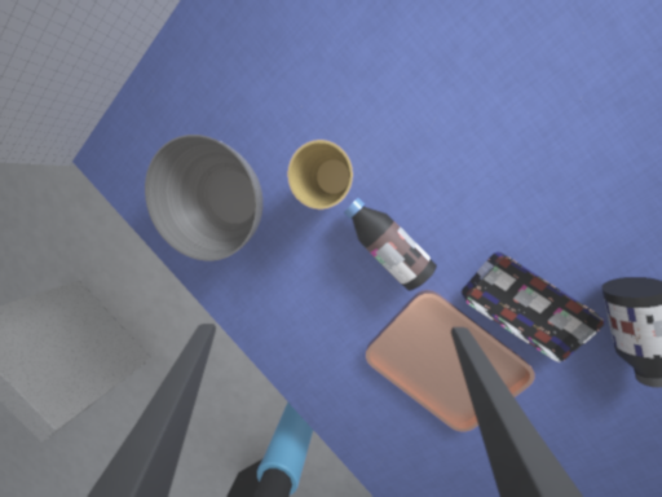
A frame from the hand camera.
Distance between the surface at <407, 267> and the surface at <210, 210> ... 33.6 centimeters
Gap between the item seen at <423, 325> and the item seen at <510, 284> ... 2.0 centimeters
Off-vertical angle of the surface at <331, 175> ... 90°
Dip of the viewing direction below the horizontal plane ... 73°
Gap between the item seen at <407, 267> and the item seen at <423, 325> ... 2.7 centimeters
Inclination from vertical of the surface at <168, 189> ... 21°
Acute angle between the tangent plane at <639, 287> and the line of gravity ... 0°
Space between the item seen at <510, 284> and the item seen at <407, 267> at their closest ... 6.4 centimeters
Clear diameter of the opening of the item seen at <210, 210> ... 16.5 centimeters
